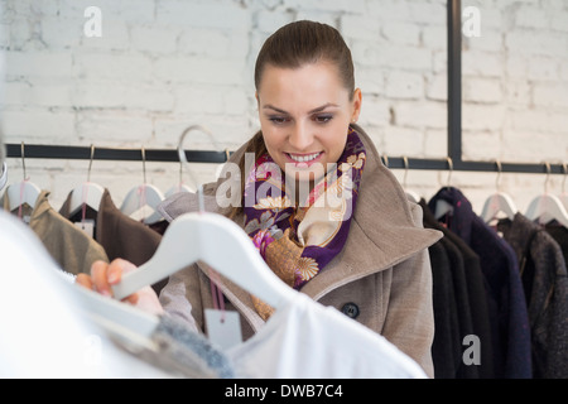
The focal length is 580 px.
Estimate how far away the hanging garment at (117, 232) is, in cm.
123.2
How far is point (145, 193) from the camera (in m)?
1.33
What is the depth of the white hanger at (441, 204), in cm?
147.4
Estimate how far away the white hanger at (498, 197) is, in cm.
154.2
